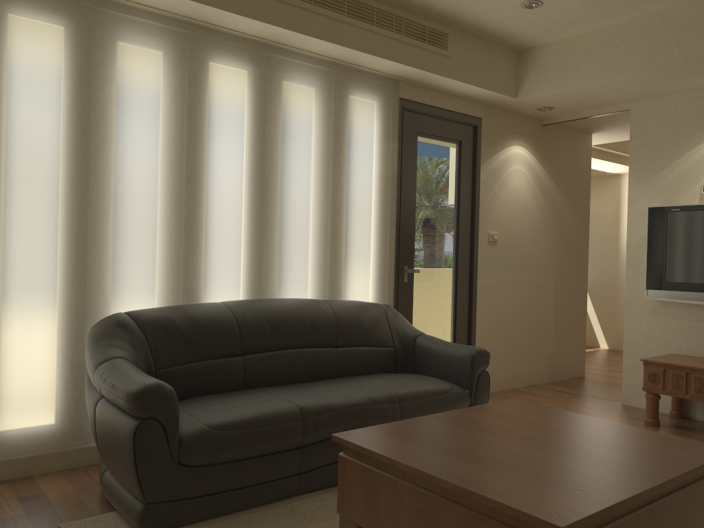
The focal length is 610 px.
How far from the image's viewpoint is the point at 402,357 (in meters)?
4.22

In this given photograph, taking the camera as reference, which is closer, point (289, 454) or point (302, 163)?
point (289, 454)

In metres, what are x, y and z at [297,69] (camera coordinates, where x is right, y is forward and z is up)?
(-0.37, 4.17, 1.33)

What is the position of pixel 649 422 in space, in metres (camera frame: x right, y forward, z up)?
(2.22, 4.56, -1.19)

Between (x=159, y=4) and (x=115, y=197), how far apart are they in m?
1.12

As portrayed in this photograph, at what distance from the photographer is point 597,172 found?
8.50 m

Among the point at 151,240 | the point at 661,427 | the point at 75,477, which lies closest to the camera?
the point at 75,477

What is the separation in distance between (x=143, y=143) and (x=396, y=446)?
2.30 m

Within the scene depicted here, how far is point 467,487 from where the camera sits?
1.91 metres

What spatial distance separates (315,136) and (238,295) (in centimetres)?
125

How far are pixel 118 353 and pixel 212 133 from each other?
1493mm

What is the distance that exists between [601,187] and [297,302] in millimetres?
6548

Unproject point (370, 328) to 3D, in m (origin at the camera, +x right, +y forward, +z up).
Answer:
(0.12, 4.09, -0.44)

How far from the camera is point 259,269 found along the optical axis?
158 inches

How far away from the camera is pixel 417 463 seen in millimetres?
2132

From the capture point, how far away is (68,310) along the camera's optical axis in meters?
3.29

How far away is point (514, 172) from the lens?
18.8 ft

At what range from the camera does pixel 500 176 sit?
5583 mm

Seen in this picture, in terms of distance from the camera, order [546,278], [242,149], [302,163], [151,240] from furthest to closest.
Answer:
[546,278] > [302,163] > [242,149] > [151,240]

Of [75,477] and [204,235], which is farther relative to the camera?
[204,235]

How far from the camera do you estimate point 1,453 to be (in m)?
3.11

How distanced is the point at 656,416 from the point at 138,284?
3.79 meters

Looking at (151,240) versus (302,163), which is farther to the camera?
(302,163)
